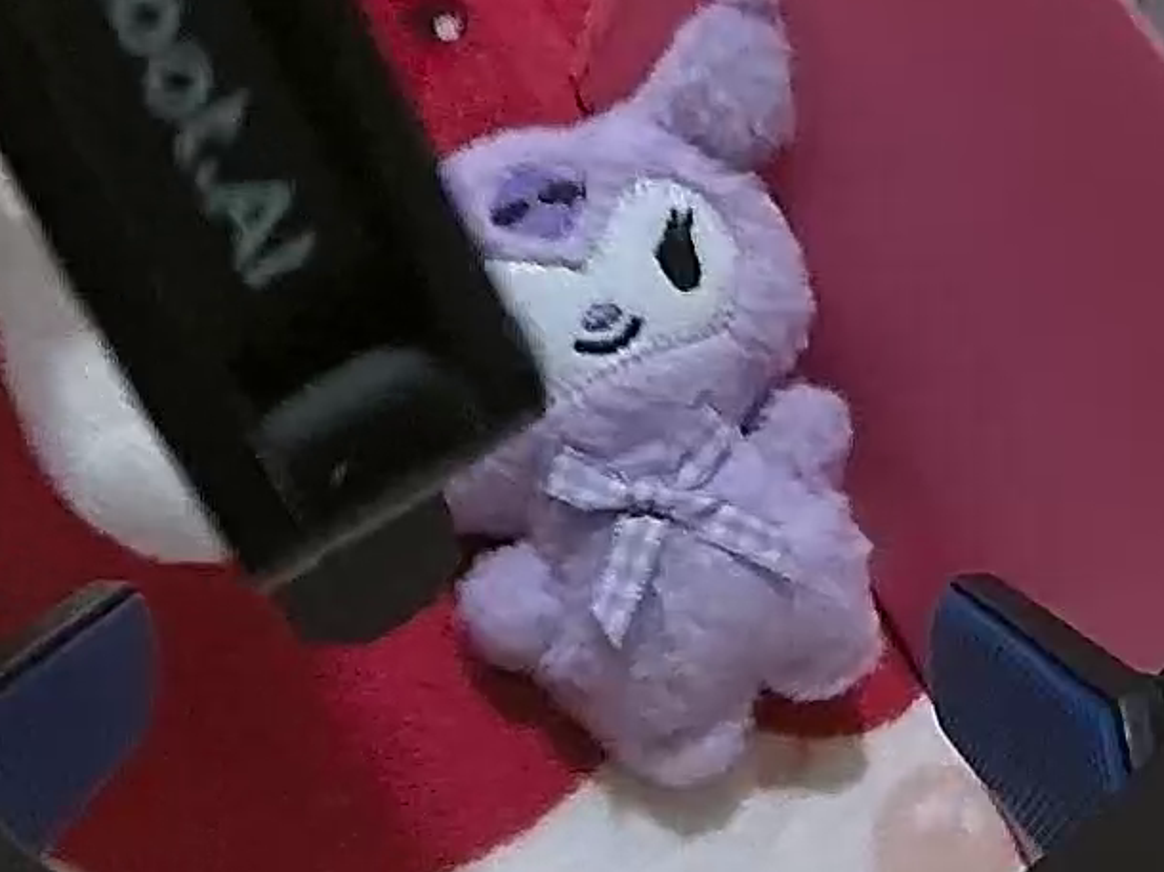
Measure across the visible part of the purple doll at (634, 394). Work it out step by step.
Physical size ≈ 10.4 cm
Edge pixels: (592, 117), (695, 785)
Apparent size = √((695 − 592)² + (785 − 117)²) = 676 px
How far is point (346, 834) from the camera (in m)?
0.19
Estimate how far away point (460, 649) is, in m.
0.21
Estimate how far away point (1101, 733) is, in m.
0.09
